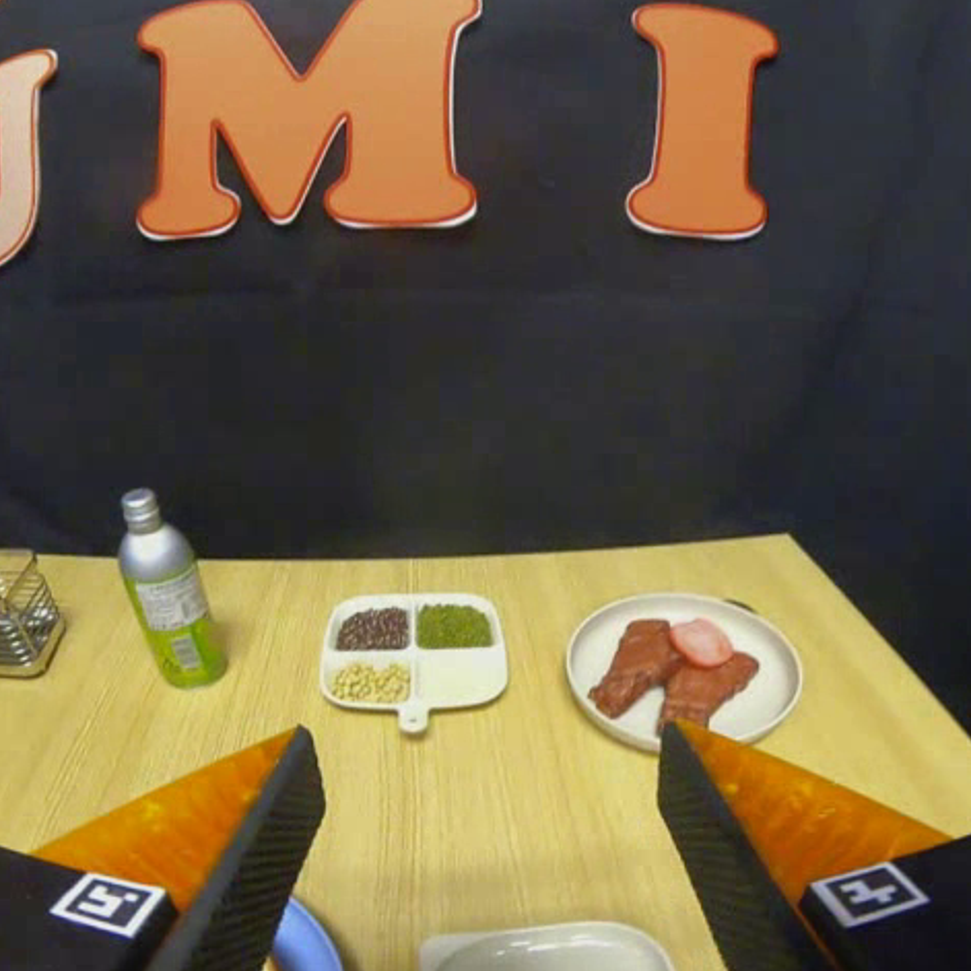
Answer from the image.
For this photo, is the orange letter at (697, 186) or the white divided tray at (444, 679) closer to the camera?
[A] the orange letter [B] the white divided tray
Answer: B
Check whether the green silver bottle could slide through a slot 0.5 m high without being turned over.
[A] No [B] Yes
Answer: B
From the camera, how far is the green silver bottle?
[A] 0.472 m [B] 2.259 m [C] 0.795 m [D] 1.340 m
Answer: A
